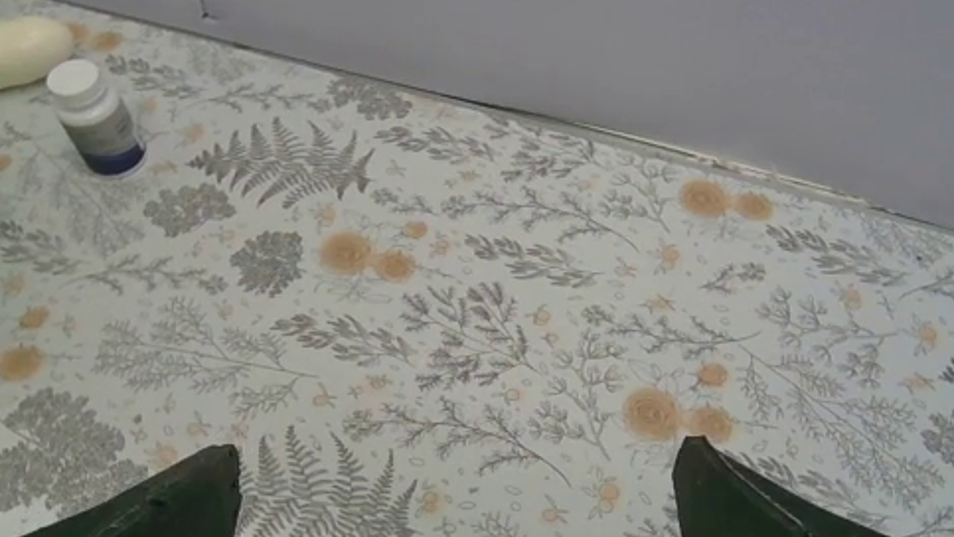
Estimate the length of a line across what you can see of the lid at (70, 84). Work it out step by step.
Actual span ≈ 3.9 cm
Endpoints: (52, 94), (100, 70)
Apparent span = sqrt((100 - 52)^2 + (94 - 70)^2) = 54 px
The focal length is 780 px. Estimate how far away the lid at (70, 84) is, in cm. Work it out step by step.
Depth = focal length * actual span / apparent span = 780 * 3.9 / 54 = 56.3 cm
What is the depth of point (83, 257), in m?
0.606
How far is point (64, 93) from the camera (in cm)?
57.5
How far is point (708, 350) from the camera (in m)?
0.561
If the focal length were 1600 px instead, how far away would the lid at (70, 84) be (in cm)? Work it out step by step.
Depth = focal length * actual span / apparent span = 1600 * 3.9 / 54 = 115.6 cm
